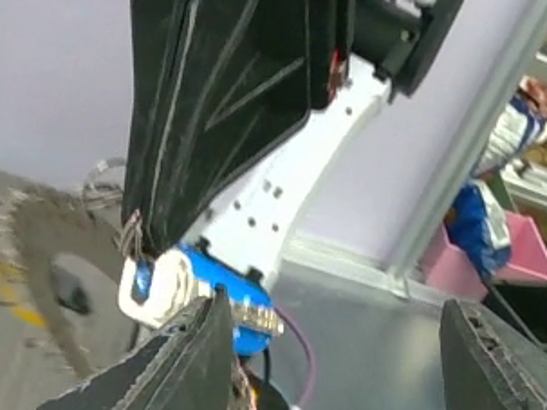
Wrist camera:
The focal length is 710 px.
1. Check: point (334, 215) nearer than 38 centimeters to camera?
No
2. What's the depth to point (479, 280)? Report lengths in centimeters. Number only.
88.5
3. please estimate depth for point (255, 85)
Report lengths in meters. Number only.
0.227
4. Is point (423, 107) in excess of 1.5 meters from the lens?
No
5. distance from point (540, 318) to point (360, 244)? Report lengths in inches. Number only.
9.9
